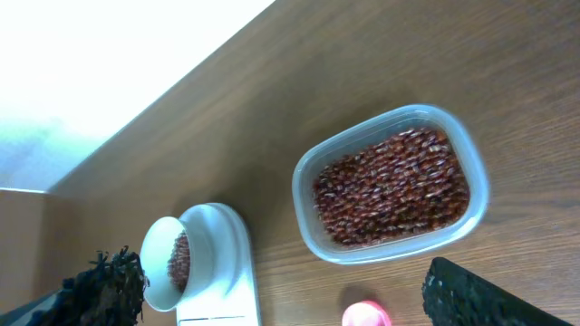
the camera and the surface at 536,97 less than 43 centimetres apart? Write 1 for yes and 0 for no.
1
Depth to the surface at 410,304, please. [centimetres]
Close to 28.6 centimetres.
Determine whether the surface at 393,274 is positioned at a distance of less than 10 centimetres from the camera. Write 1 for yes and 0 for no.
0
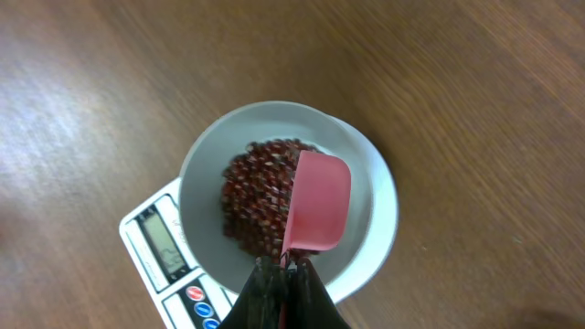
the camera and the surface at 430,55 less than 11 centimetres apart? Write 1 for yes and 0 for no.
0
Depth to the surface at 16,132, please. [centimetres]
Close to 30.9 centimetres.
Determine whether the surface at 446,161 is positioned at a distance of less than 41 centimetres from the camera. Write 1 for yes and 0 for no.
1
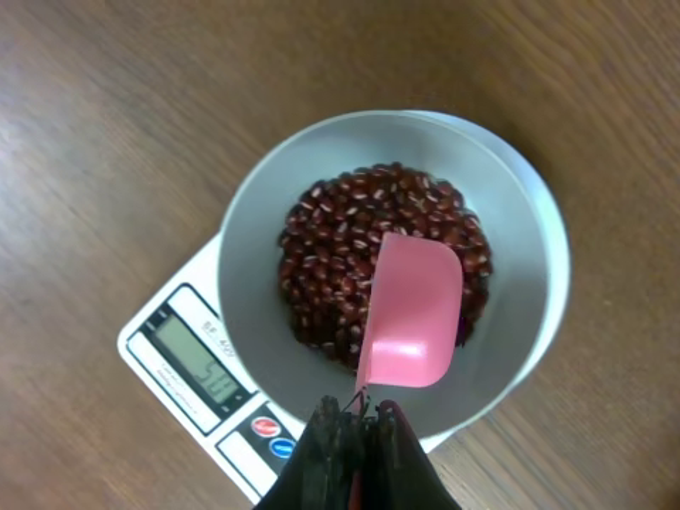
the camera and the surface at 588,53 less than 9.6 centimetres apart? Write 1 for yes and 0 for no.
0
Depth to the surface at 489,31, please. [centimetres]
Close to 23.2 centimetres.
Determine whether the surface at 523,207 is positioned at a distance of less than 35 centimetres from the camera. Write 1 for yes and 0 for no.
1
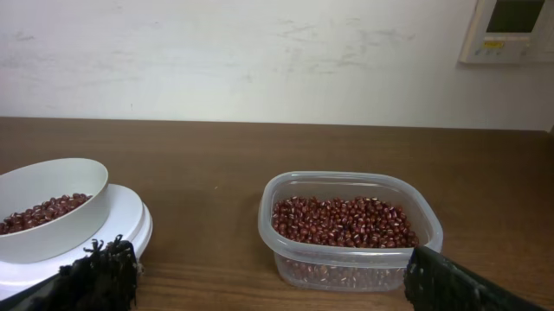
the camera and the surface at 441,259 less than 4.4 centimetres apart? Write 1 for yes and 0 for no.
0
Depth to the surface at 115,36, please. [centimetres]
Close to 55.5 centimetres.
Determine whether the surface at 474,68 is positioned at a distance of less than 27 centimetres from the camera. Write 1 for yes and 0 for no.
0
